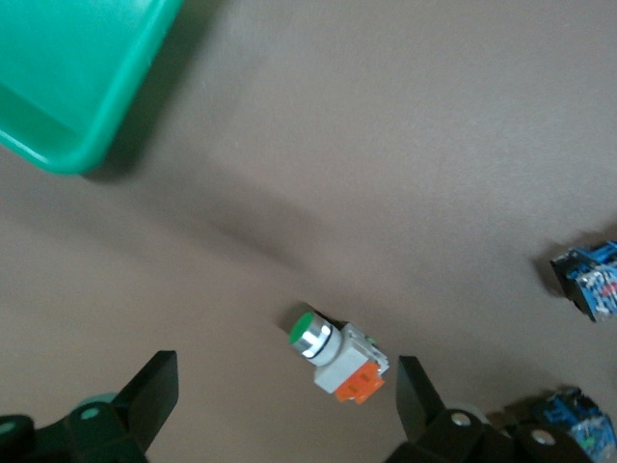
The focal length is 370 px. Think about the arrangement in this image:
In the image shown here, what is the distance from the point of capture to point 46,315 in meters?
0.260

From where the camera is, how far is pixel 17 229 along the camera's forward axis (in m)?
0.241

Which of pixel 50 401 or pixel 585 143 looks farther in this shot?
pixel 50 401

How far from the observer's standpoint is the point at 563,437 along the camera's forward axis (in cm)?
9.6

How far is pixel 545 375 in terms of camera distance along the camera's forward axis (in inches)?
10.34

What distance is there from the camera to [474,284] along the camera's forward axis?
0.796ft

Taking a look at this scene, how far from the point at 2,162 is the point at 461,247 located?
289mm

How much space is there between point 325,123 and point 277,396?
0.644 ft

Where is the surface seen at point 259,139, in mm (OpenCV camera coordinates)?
(-30, -56, 219)

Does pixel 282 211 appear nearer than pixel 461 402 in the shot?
Yes

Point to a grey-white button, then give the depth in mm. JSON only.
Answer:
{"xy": [335, 358], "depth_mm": 234}

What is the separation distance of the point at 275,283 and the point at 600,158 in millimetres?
209

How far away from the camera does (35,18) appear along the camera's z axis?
0.203 metres

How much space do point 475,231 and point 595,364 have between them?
0.135 metres

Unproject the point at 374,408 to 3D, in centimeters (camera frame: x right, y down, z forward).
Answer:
(4.7, 12.8, 27.6)

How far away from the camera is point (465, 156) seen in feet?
0.715

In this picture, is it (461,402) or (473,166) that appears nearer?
(473,166)

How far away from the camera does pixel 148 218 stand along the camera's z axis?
0.773ft
